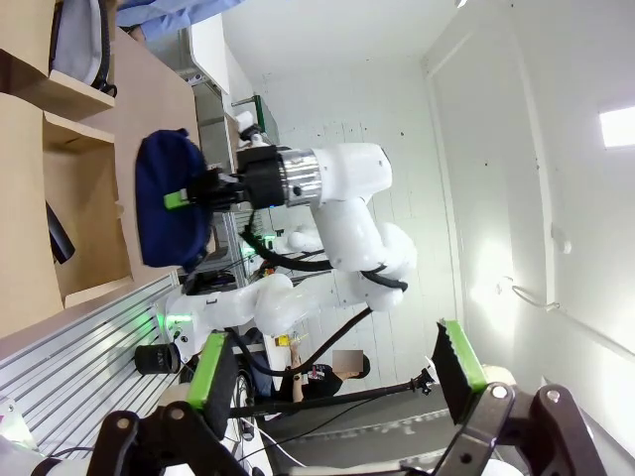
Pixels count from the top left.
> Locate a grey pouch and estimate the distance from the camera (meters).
(74, 41), 0.37 m
